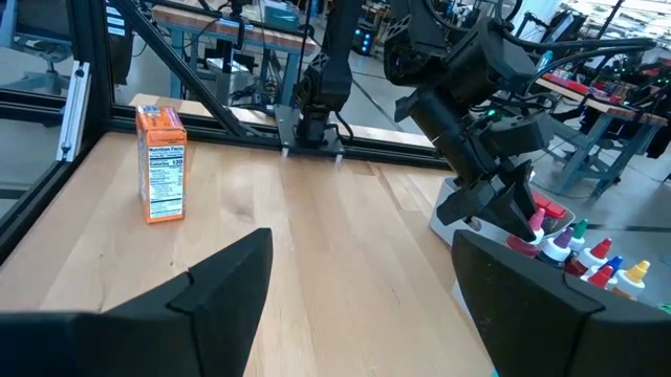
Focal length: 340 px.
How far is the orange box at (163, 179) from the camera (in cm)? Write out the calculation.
Actual size ≈ 13.6 cm
Edges: (160, 106), (165, 221)
Apparent size = √((165 - 160)² + (221 - 106)²) = 115 px
Depth = focal length · actual size / apparent size = 340 · 13.6 / 115 = 40.2 cm
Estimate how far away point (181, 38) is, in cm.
165.0
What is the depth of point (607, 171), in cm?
319.7
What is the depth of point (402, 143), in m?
0.789
